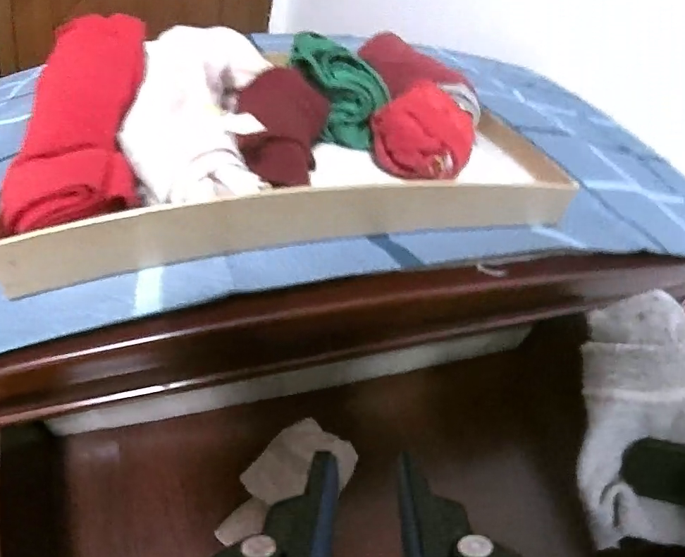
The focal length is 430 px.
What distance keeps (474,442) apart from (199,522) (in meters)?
0.205

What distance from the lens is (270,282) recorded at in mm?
168

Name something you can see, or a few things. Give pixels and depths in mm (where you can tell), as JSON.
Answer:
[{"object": "white crumpled scrap", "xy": [301, 461]}, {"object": "shallow beige drawer tray", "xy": [308, 221], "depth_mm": 184}]

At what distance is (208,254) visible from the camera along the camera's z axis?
0.176 m

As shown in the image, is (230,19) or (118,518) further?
(230,19)

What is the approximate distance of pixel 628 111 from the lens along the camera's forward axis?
1.854 feet

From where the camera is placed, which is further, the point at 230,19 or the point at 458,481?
the point at 230,19

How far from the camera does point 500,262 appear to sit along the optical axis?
0.201 metres

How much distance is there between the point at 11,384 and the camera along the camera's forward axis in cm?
13.1

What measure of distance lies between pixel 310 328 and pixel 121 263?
8.4 centimetres

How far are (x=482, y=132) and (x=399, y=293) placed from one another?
0.585 ft

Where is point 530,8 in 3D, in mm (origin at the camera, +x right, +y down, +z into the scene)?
(334, -532, 649)

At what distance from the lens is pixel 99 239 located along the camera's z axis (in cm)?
15.2

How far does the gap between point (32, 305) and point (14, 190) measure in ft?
0.168

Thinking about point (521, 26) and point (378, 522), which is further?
point (521, 26)

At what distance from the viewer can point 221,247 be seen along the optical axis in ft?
0.579

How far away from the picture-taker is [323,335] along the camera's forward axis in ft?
0.579

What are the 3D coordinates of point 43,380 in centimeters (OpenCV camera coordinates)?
(-11.8, 3.3, 13.7)
